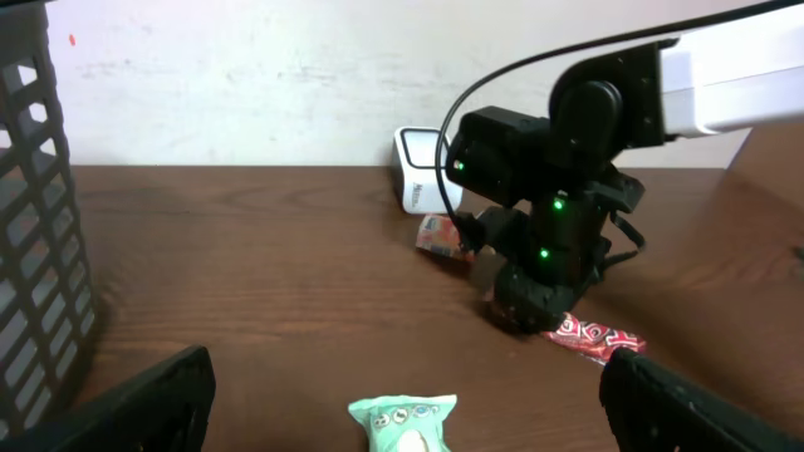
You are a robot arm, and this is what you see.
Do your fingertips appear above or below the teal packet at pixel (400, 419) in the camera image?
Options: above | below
above
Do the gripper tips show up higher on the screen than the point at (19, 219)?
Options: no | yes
no
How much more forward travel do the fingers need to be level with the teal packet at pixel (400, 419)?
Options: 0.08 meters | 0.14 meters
0.14 meters
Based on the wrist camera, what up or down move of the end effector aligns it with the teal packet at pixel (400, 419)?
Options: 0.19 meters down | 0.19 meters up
0.19 meters down
